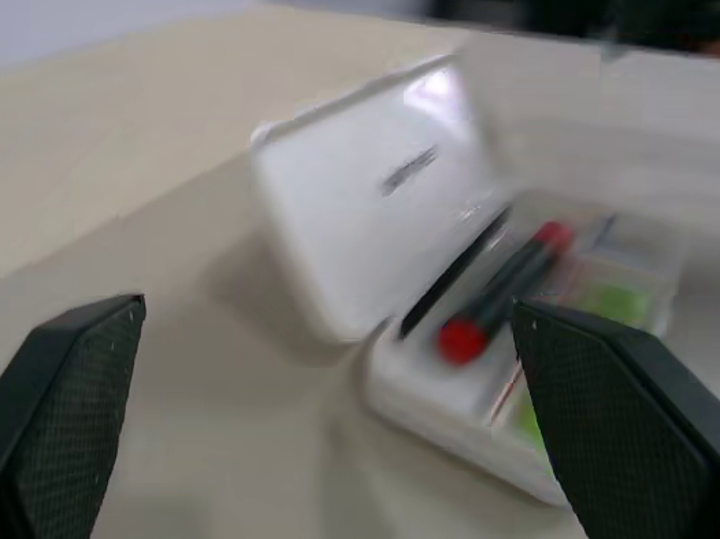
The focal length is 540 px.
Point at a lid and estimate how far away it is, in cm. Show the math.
Location: (381, 183)
Edge pixels: (343, 97), (425, 288)
Size in the image = sqrt((425 - 343)**2 + (288 - 97)**2) = 208 px
True size ~ 9.9 cm
Distance from the camera = focal length * true size / size in the image = 540 * 9.9 / 208 = 25.7 cm
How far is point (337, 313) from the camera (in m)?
0.223
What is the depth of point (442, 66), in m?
0.307
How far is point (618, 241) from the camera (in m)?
0.294
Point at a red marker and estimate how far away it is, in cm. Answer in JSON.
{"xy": [468, 331], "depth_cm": 22.2}
